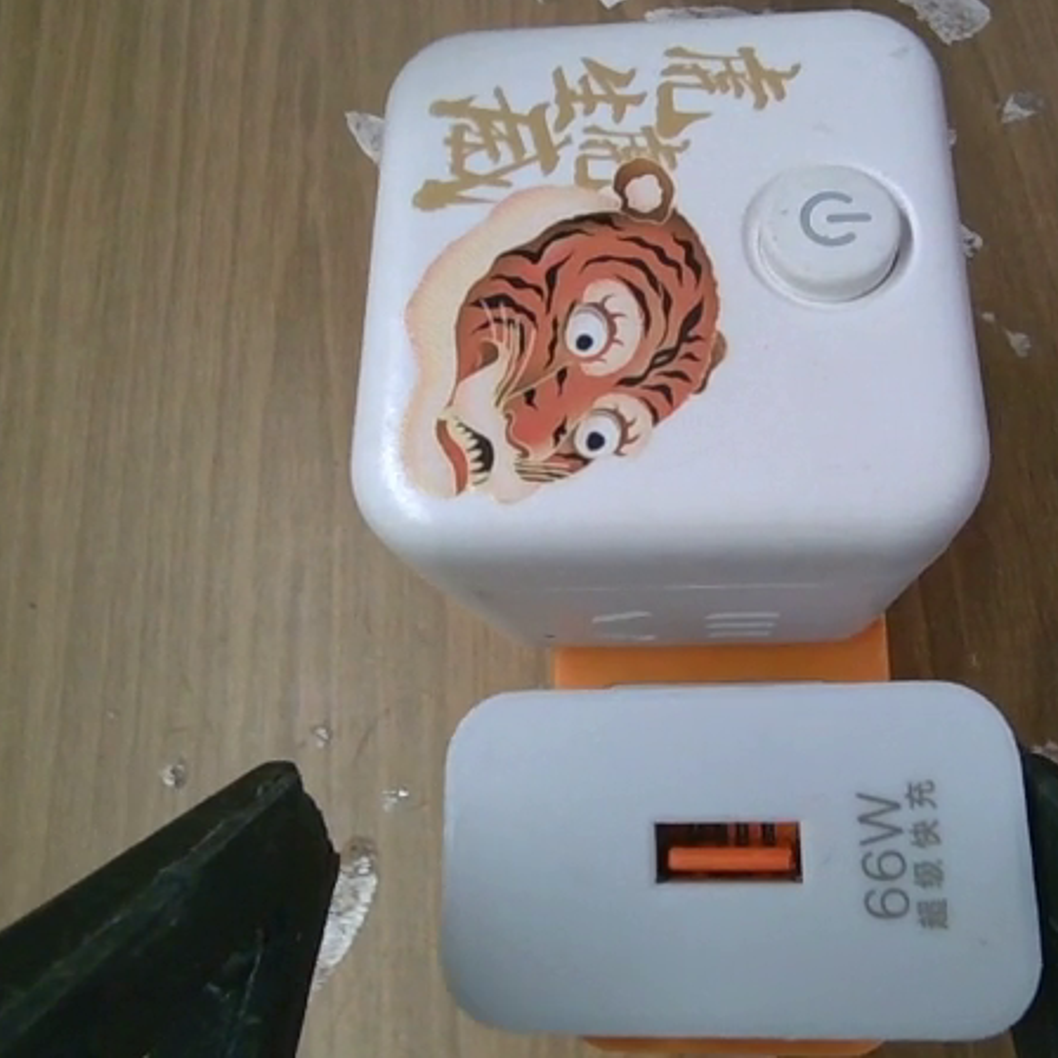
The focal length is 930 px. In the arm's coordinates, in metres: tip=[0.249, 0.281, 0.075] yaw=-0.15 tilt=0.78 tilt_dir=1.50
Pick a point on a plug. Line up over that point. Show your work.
Plug: pixel (789, 863)
Spot straight below the gripper: (653, 812)
Offset right in the picture ≈ 0.014 m
Offset up in the picture ≈ -0.004 m
Picture right, in the arm's axes = (cos(yaw), sin(yaw)) = (cos(-0.15), sin(-0.15)) = (0.989, -0.149)
Picture up, in the arm's axes = (-sin(yaw), cos(yaw)) = (0.149, 0.989)
Move = offset right × picture right + offset up × picture up = 0.014 × (0.989, -0.149) + (-0.004) × (0.149, 0.989) = (0.013, -0.006) m
Target = tip + move = (0.249, 0.281) + (0.013, -0.006) = (0.262, 0.275) m
Length of the move = √(0.013² + (-0.006)²) = 0.014 m
Lined up before the move (within 0.02 m)? 0.014 < 0.02, so yes
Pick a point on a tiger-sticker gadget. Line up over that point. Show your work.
Tiger-sticker gadget: pixel (563, 324)
Spot straight below the gripper: (653, 812)
Offset right in the picture ≈ -0.004 m
Offset up in the picture ≈ 0.042 m
Picture right, in the arm's axes = (cos(yaw), sin(yaw)) = (cos(-0.15), sin(-0.15)) = (0.989, -0.149)
Picture up, in the arm's axes = (-sin(yaw), cos(yaw)) = (0.149, 0.989)
Move = offset right × picture right + offset up × picture up = -0.004 × (0.989, -0.149) + 0.042 × (0.149, 0.989) = (0.002, 0.042) m
Target = tip + move = (0.249, 0.281) + (0.002, 0.042) = (0.251, 0.323) m
Length of the move = √(0.002² + 0.042²) = 0.042 m
Lined up before the move (within 0.02 m)? 0.042 ≥ 0.02, so no
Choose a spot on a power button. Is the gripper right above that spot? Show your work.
Power button: pixel (825, 225)
Spot straight below the gripper: (653, 812)
Offset right in the picture ≈ 0.019 m
Offset up in the picture ≈ 0.049 m
Picture right, in the arm's axes = (cos(yaw), sin(yaw)) = (cos(-0.15), sin(-0.15)) = (0.989, -0.149)
Picture up, in the arm's axes = (-sin(yaw), cos(yaw)) = (0.149, 0.989)
Move = offset right × picture right + offset up × picture up = 0.019 × (0.989, -0.149) + 0.049 × (0.149, 0.989) = (0.026, 0.046) m
Target = tip + move = (0.249, 0.281) + (0.026, 0.046) = (0.275, 0.327) m
Length of the move = √(0.026² + 0.046²) = 0.053 m
Lined up (within 0.02 m)? 0.053 ≥ 0.02, so no
